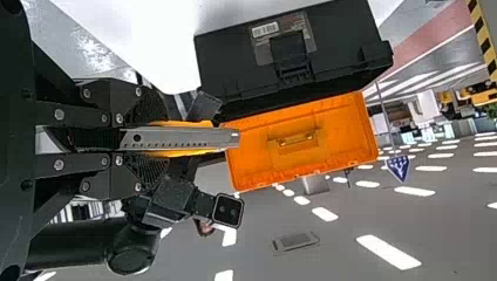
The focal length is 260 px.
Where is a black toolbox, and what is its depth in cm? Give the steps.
Position in the image: (303, 55)
Edge pixels: (202, 79), (378, 37)
Size in pixels = sqrt((378 - 202)^2 + (79 - 37)^2) = 181 px
Actual size ≈ 32.4 cm
Depth = focal length * actual size / size in pixels = 260 * 32.4 / 181 = 46.5 cm
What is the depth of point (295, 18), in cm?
46.5
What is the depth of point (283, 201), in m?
7.39
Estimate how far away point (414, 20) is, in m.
2.51
